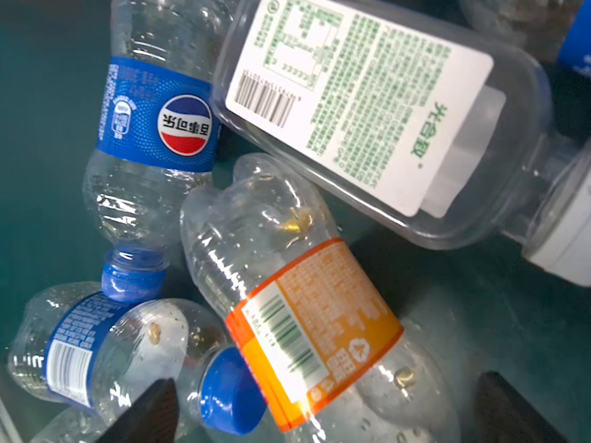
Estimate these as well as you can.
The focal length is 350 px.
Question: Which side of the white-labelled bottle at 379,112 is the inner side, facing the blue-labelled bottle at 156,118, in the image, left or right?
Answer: Left

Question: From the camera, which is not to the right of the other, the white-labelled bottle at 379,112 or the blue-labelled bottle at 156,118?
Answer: The blue-labelled bottle

